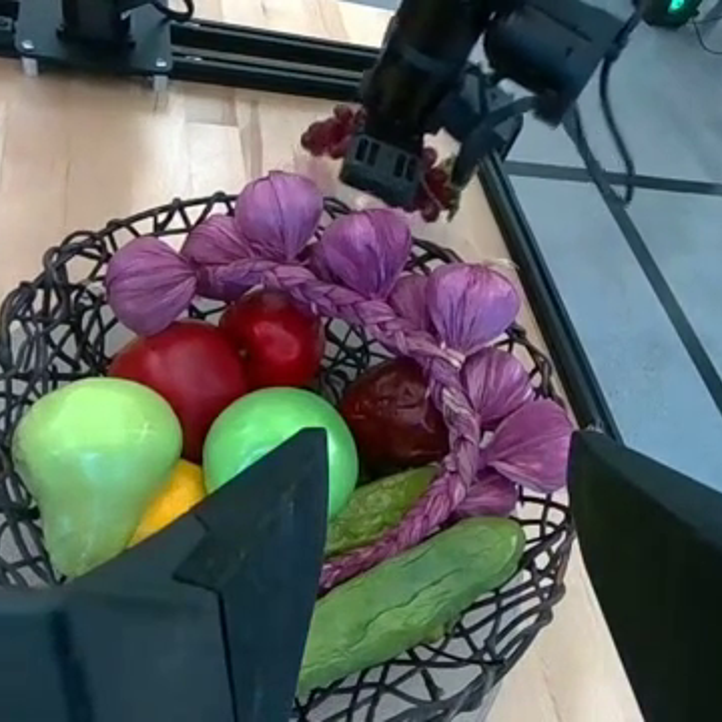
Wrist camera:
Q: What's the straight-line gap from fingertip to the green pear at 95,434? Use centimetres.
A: 23.2 centimetres
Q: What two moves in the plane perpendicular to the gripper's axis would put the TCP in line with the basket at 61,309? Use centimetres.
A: left: 18.4 centimetres / down: 4.4 centimetres
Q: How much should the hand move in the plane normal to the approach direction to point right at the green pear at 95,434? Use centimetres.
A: left: 13.9 centimetres / down: 8.1 centimetres
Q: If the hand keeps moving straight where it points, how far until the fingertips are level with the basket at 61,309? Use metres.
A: 0.245 metres
